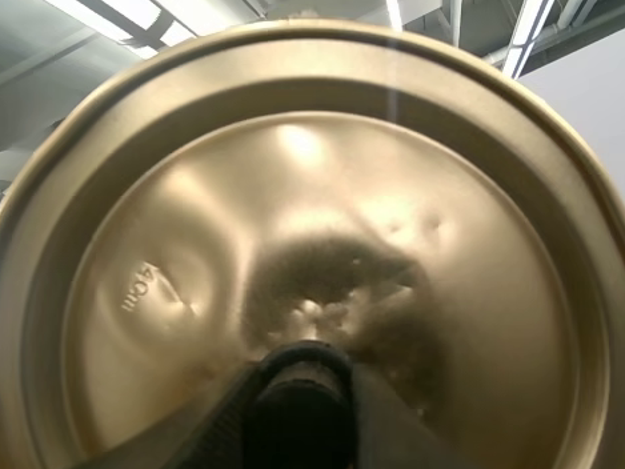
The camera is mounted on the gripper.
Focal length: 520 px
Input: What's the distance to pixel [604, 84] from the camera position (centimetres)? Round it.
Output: 43 centimetres
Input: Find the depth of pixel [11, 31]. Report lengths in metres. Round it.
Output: 2.90 metres
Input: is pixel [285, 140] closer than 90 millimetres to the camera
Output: No
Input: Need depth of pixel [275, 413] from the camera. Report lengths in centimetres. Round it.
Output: 11 centimetres
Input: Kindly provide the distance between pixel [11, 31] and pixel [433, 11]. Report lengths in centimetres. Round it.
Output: 286 centimetres
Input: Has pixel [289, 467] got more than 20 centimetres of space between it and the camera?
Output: No
